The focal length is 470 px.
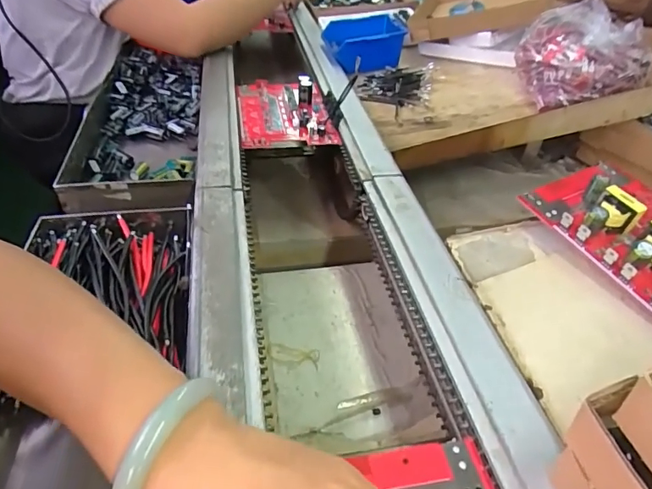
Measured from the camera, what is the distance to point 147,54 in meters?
0.913

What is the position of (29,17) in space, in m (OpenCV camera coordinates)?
(-0.539, -0.413, 0.835)

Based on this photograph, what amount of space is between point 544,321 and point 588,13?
49.6 cm

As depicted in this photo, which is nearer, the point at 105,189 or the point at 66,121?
the point at 105,189

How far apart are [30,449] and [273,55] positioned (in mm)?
951

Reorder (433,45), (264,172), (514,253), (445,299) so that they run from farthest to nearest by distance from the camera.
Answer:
(433,45) > (264,172) > (514,253) > (445,299)

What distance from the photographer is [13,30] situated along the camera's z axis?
0.858m

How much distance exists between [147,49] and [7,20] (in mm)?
248

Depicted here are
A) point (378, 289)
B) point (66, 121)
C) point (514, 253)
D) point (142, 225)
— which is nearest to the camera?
point (514, 253)

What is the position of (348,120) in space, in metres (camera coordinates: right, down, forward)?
(0.031, -0.170, 0.645)

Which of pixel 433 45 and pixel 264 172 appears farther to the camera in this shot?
pixel 433 45

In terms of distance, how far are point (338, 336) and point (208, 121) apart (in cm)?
33.0

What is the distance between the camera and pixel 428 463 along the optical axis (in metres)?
0.300

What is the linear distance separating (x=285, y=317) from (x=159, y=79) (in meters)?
0.561

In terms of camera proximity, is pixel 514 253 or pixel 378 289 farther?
pixel 378 289

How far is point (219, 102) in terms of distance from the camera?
0.689 m

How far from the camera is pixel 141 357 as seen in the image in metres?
0.241

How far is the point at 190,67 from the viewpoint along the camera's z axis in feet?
2.826

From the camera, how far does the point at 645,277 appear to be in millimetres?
400

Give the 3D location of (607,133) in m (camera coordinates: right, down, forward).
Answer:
(0.420, -0.166, 0.711)

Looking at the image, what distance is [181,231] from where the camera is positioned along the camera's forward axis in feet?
1.638

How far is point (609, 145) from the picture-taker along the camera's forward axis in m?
0.714

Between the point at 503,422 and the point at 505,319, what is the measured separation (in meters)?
0.100
